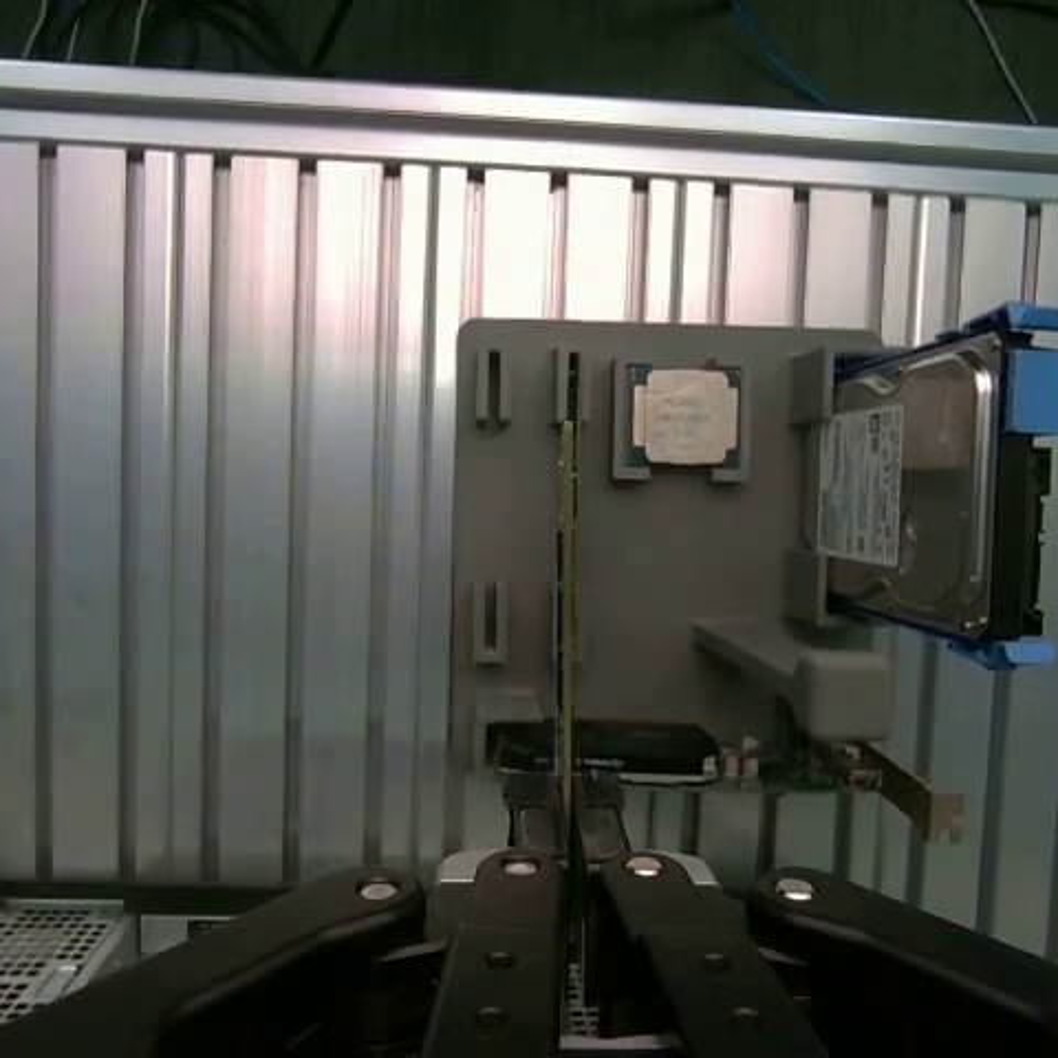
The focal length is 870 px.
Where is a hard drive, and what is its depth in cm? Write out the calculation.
Pixel: (931, 490)
Endpoints: (924, 627), (938, 347)
Apparent span = √((938 - 924)² + (627 - 347)²) = 280 px
Real span ≈ 10.1 cm
Distance from the camera = focal length × real span / apparent span = 870 × 10.1 / 280 = 31.4 cm
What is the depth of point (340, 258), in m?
0.413
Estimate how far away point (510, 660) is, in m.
0.416
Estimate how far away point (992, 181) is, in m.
0.430
